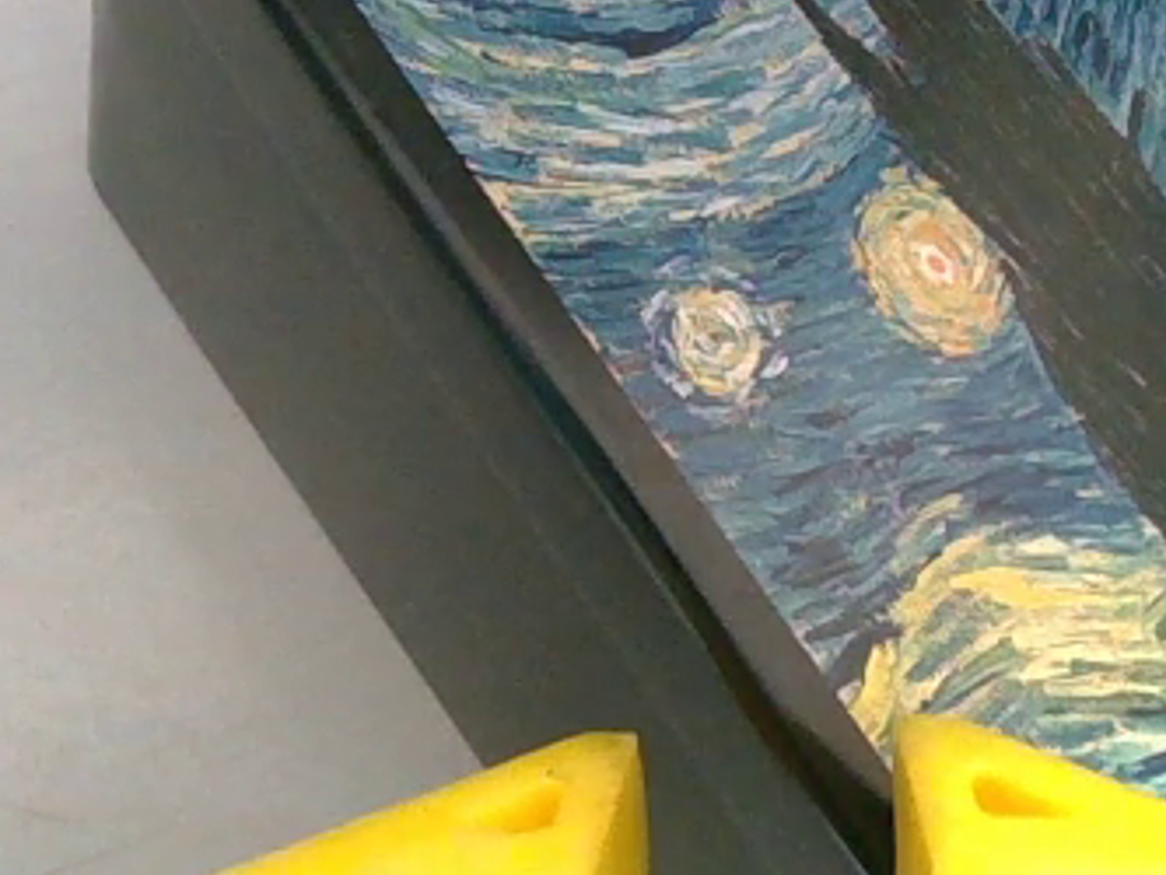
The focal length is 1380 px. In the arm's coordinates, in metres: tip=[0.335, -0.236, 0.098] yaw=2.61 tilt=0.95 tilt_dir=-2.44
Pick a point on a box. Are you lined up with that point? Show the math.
Box: pixel (1087, 155)
Where the gripper would land if it went straight down: (763, 796)
Error right in the image ≈ 0.030 m
Error up in the image ≈ 0.054 m
Image right, in the arm's axes = (cos(yaw), sin(yaw)) = (cos(2.61), sin(2.61)) = (-0.862, 0.507)
Image up, in the arm's axes = (-sin(yaw), cos(yaw)) = (-0.507, -0.862)
Move = error right × image right + error up × image up = 0.030 × (-0.862, 0.507) + 0.054 × (-0.507, -0.862) = (-0.053, -0.031) m
Goal = tip + move = (0.335, -0.236) + (-0.053, -0.031) = (0.282, -0.267) m
Length of the move = √((-0.053)² + (-0.031)²) = 0.061 m
Lined up (within 0.02 m)? 0.061 ≥ 0.02, so no
